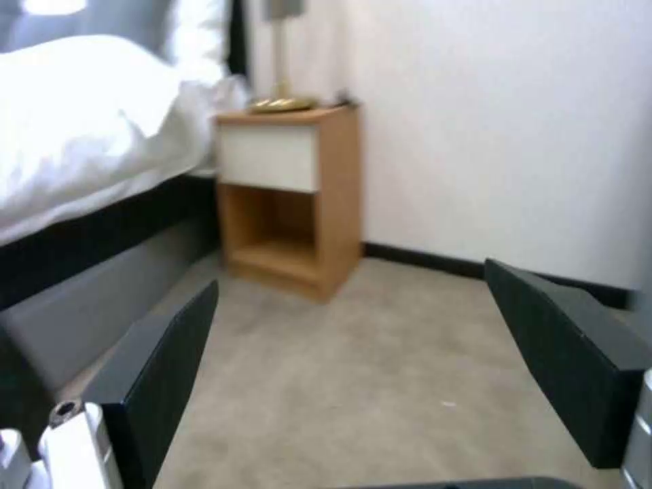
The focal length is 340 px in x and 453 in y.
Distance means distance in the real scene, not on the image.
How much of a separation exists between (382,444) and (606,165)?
2.682 feet

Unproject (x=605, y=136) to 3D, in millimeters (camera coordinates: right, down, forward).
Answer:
(738, -204, 874)

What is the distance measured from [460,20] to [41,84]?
106.0 centimetres

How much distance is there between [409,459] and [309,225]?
82.7 cm

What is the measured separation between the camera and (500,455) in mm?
615

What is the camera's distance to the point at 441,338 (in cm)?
89.1

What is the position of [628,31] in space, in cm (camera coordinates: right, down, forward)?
(73.4, -37.9, 80.5)

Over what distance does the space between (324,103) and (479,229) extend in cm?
62.0

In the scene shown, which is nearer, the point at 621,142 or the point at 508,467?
the point at 508,467

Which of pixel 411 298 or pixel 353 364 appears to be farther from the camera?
pixel 411 298

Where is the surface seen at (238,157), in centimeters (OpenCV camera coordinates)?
(-27.4, -19.5, 104.9)

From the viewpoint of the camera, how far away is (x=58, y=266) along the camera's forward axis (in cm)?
79.0

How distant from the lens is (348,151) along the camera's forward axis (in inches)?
42.93

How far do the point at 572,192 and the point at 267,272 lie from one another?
93.6 centimetres

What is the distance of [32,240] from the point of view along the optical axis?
0.73 metres

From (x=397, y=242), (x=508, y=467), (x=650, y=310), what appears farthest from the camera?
(x=397, y=242)

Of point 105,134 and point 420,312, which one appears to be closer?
point 105,134

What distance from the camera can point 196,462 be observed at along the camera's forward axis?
0.64 metres

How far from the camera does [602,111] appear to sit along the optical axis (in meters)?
0.86

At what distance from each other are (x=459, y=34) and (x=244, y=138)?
0.68 metres

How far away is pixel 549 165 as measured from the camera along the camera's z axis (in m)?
0.95

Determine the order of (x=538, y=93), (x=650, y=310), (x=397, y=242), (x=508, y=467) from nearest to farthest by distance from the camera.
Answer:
(x=508, y=467)
(x=650, y=310)
(x=538, y=93)
(x=397, y=242)

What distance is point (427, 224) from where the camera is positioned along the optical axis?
1157mm
